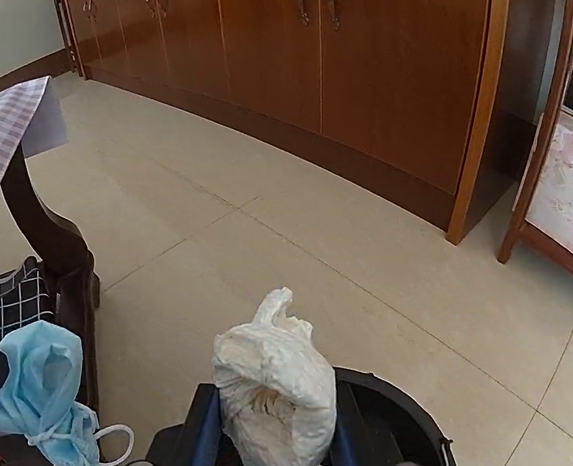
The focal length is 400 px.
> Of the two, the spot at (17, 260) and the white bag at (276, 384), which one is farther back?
The spot at (17, 260).
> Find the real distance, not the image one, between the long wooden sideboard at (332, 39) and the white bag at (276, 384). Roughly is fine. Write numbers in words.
Thirty-five inches.
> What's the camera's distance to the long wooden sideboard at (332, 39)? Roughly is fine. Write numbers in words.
Thirty-three inches.
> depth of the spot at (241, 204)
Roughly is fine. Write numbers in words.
Thirty-nine inches.
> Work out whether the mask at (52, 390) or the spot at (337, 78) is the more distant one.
The spot at (337, 78).
